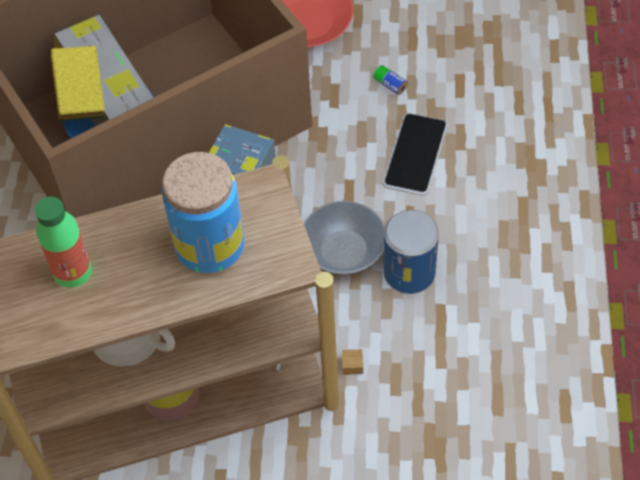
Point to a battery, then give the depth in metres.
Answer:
(390, 79), 1.972 metres

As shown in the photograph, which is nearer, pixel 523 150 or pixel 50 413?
pixel 50 413

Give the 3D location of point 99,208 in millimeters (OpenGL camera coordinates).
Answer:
(-313, 45, -1806)

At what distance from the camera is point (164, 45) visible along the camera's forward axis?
80.86 inches

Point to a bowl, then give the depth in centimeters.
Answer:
[345, 236], 184.2 centimeters

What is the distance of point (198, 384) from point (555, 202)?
63.3 centimetres

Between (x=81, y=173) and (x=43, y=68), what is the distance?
31.0 centimetres

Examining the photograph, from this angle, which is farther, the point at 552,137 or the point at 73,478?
the point at 552,137

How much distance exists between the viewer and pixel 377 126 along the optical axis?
76.93 inches

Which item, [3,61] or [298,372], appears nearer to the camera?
[298,372]

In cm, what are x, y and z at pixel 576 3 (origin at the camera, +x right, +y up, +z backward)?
(41.8, 38.6, -207.7)

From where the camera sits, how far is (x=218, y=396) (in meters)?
1.71

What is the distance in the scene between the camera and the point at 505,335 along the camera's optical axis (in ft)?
5.74

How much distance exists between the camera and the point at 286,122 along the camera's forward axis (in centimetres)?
191.0

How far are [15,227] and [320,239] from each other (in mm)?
451

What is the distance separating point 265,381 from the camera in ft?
5.62

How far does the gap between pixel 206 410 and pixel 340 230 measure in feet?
1.11

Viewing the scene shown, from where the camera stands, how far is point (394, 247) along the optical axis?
170.6cm

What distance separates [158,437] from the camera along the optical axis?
1676 mm
